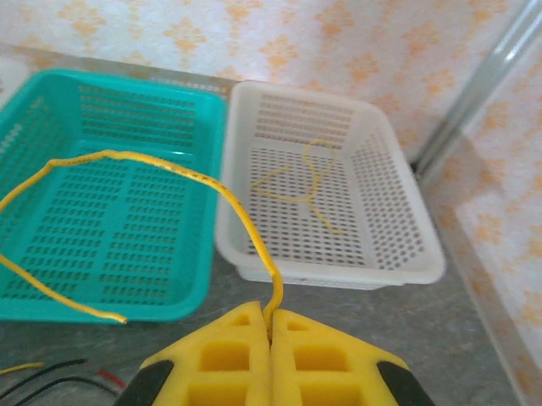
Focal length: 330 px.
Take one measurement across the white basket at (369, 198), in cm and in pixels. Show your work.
Physical size ≈ 26.5 cm
Edge pixels: (222, 178), (420, 196)
Size in the image = sqrt((420 - 222)^2 + (196 - 178)^2) = 199 px
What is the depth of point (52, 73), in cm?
45.1
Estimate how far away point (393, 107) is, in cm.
60.9
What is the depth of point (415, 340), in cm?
42.2
